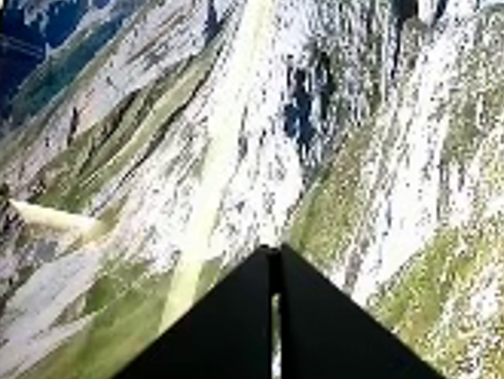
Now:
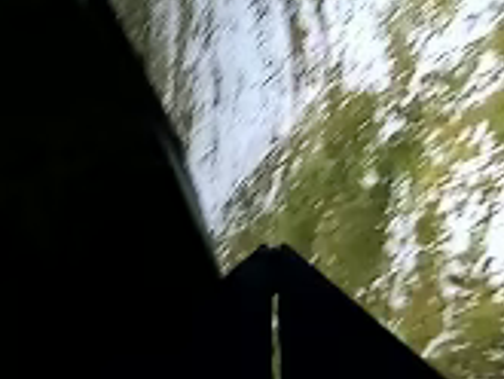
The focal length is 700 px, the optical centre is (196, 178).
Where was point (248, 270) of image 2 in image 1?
on the gripper
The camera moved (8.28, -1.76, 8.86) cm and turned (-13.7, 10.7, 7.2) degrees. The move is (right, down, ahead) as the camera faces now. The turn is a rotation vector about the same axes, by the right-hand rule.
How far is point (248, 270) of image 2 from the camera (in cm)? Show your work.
Match in image 1: it moves with the camera, so can't triangulate
Estimated depth ≈ 14.7 cm
